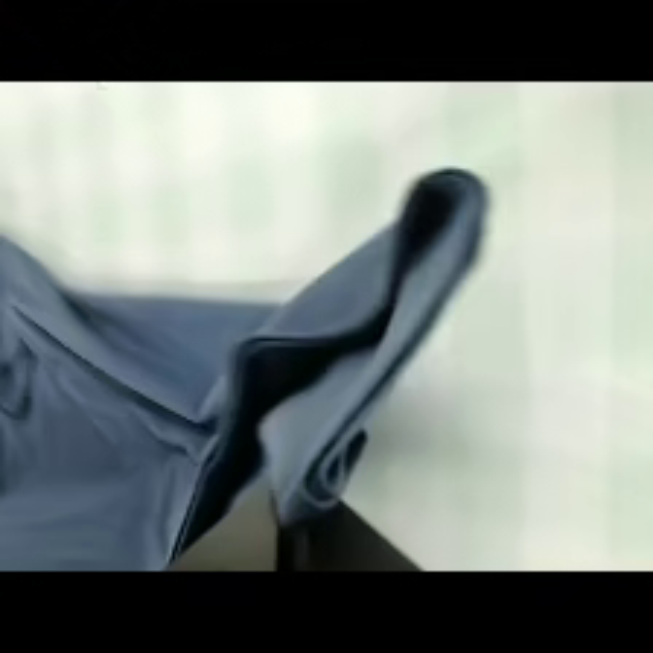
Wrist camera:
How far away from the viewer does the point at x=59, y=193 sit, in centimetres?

55.5 cm

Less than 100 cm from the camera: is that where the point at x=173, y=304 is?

yes

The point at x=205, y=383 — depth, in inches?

17.6 in

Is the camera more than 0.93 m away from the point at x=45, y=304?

no

